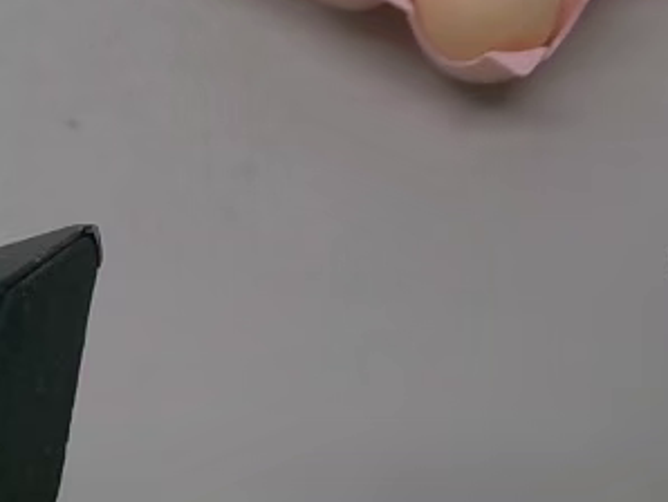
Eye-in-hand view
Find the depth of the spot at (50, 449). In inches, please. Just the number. 3.4
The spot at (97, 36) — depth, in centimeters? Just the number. 25.0
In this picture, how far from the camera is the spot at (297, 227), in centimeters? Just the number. 21.5
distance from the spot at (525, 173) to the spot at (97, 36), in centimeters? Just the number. 12.6
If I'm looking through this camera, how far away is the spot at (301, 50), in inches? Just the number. 9.9
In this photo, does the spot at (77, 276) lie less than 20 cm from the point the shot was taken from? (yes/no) yes
